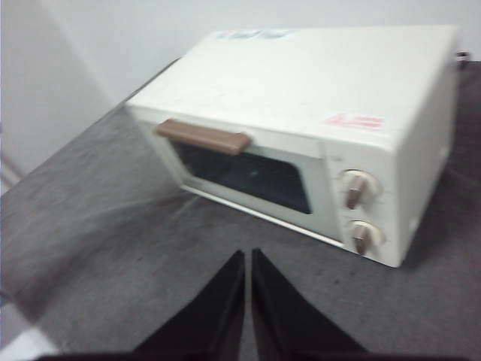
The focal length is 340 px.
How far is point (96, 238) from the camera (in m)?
0.604
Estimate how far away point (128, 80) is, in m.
1.340
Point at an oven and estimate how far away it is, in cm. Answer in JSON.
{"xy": [316, 128], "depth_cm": 30.6}
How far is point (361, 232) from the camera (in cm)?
34.6
